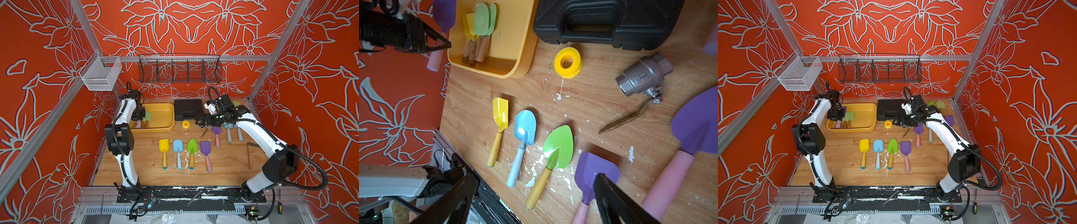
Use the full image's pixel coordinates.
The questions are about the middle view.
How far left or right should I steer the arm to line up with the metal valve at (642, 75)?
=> For the metal valve at (642, 75): 16.4 cm to the right.
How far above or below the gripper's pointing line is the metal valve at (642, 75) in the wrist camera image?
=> You need 4.5 cm up.
